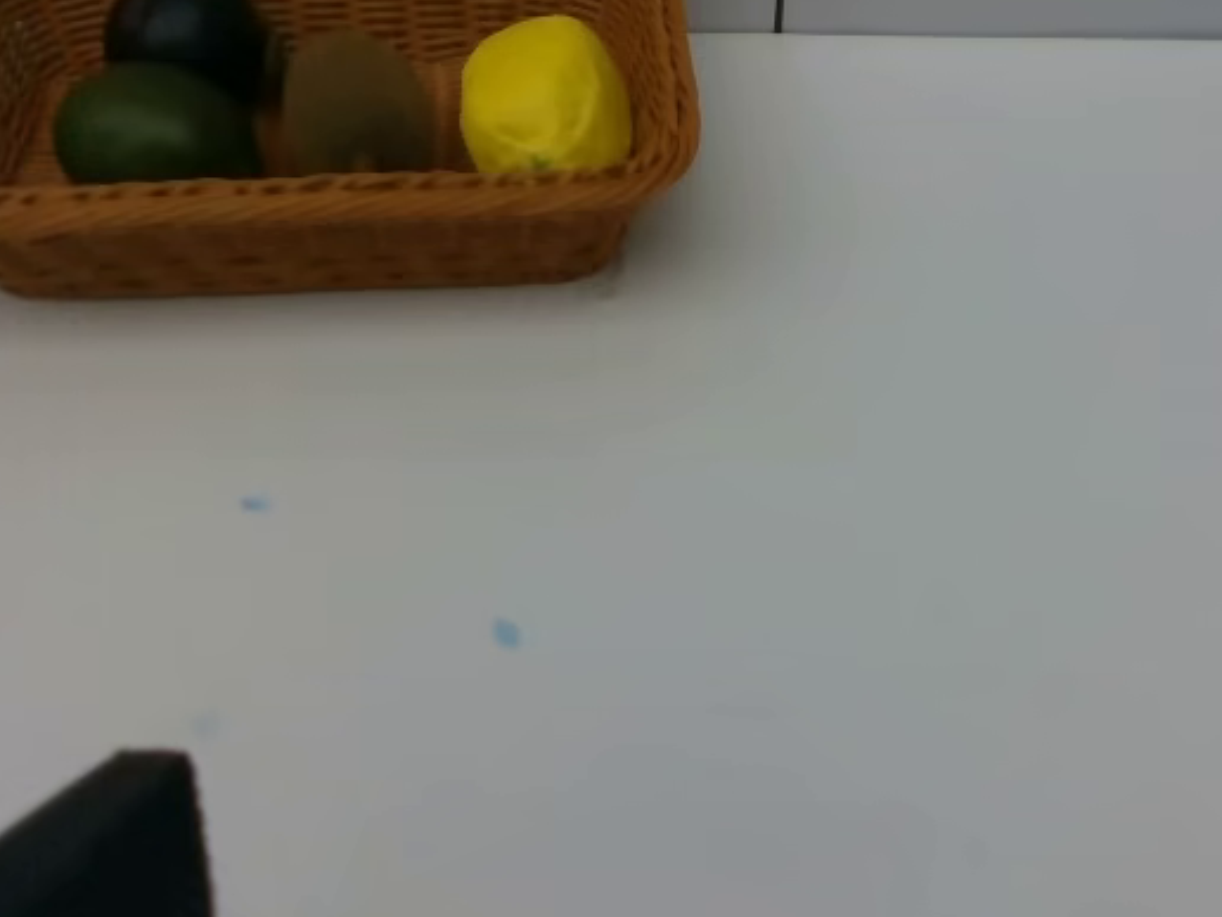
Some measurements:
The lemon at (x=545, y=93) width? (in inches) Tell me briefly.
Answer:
Around 2.2in, I'd say.
